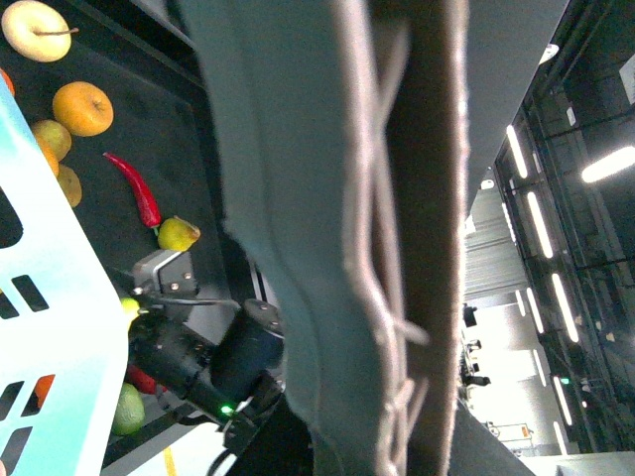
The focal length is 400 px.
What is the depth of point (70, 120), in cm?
58.4
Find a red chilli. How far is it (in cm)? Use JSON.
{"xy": [146, 203], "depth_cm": 71.7}
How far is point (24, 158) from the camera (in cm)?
19.3
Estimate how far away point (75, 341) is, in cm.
23.7
